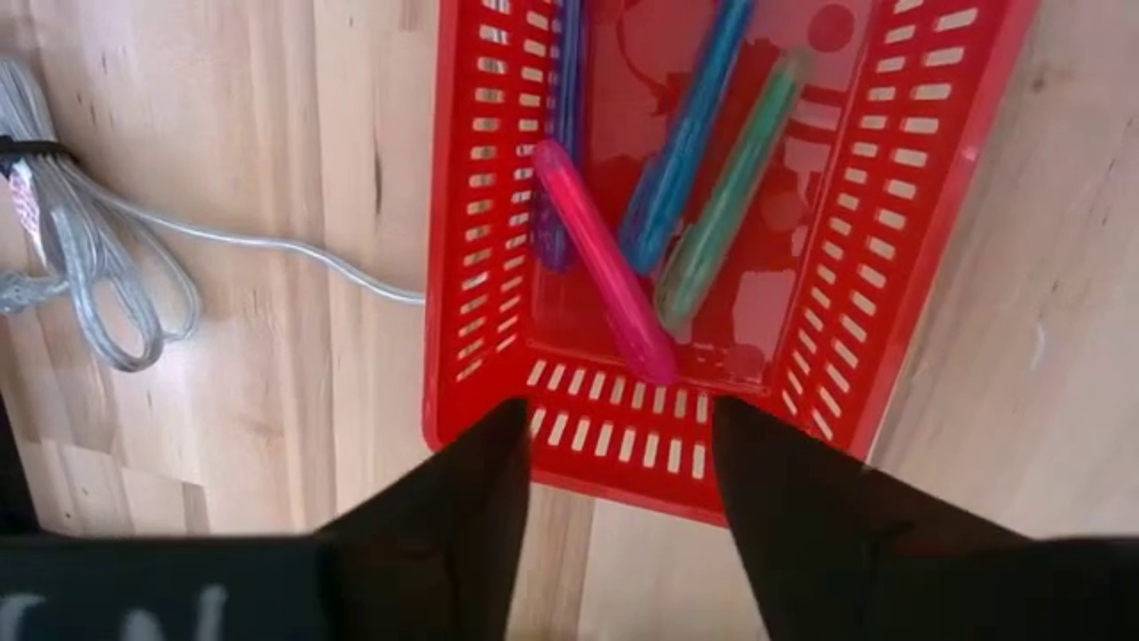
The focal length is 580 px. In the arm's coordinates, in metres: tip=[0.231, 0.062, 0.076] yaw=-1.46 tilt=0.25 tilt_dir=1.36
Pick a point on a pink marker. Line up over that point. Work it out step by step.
Pink marker: at (602, 262)
Where the gripper would land: (666, 317)
Error right in the picture ≈ -0.019 m
Error up in the picture ≈ 0.019 m
Picture right, in the arm's axes = (cos(yaw), sin(yaw)) = (cos(-1.46), sin(-1.46)) = (0.111, -0.994)
Picture up, in the arm's axes = (-sin(yaw), cos(yaw)) = (0.994, 0.111)
Move = error right × picture right + error up × picture up = -0.019 × (0.111, -0.994) + 0.019 × (0.994, 0.111) = (0.017, 0.021) m
Target = tip + move = (0.231, 0.062) + (0.017, 0.021) = (0.248, 0.083) m
Length of the move = √(0.017² + 0.021²) = 0.027 m
Lined up to begin with (within 0.02 m)? 0.027 ≥ 0.02, so no
